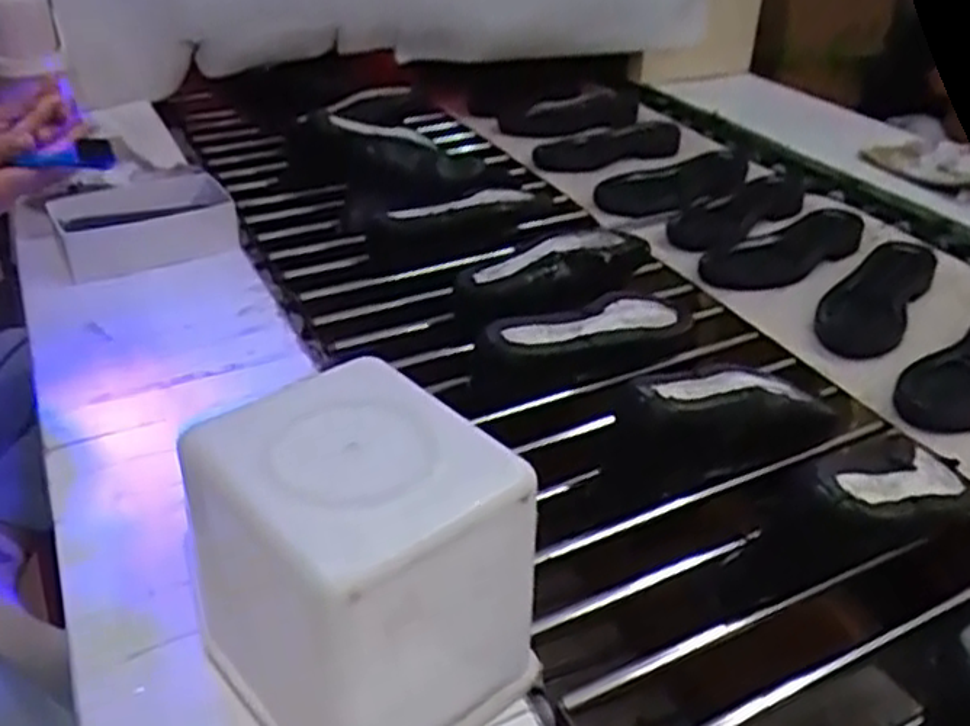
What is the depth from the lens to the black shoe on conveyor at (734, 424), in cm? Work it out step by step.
Edge pixels: (601, 472), (827, 403)
True size across the view ≈ 19.8 cm
Apparent size = √((827 − 601)² + (472 − 403)²) = 236 px
Focal length ≈ 900 px
Distance = focal length × true size ÷ apparent size = 900 × 19.8 ÷ 236 = 75.5 cm
